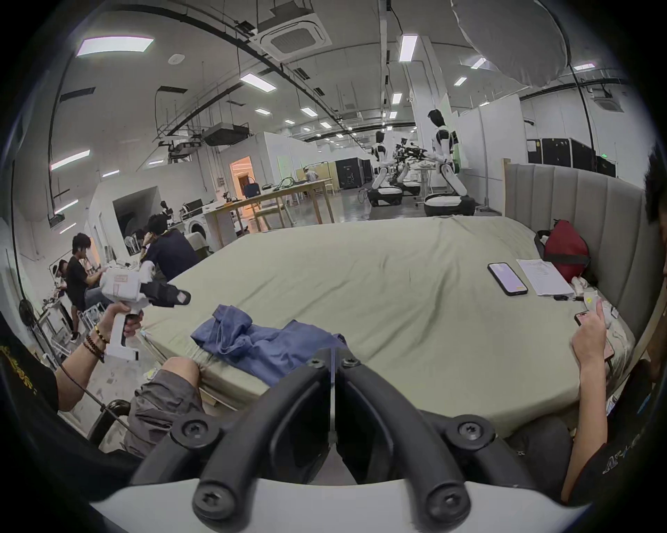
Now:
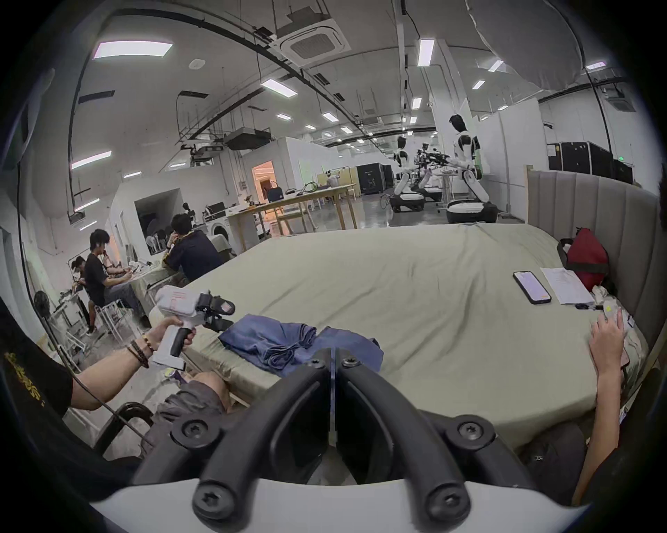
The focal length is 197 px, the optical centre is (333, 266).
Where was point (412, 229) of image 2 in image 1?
[386, 223]
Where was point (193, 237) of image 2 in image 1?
[169, 236]
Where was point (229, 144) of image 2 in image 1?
[207, 140]
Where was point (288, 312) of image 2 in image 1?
[260, 308]
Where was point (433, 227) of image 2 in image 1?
[407, 220]
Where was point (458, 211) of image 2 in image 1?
[435, 204]
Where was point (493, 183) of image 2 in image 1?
[471, 177]
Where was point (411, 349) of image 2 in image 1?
[380, 342]
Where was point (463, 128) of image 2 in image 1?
[441, 123]
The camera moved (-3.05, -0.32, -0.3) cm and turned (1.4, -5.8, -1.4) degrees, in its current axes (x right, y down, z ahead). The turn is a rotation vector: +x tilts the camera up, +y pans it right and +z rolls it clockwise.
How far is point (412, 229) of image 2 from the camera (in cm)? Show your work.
In image 1: (386, 223)
Lens distortion: small
With the camera's turn undone = (386, 223) rotated by (-1.4, 5.8, 1.4) degrees = (409, 228)
Shift in x = 409 - 412 = -3 px, too small to triangulate
Depth ~ 109.1 cm
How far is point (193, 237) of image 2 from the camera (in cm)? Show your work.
In image 1: (169, 236)
Lens distortion: too large to triangulate
Depth ~ 147.2 cm
